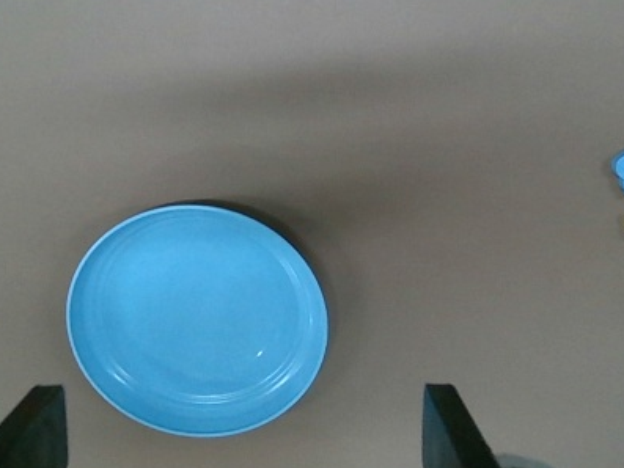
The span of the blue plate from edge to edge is 19.6 centimetres.
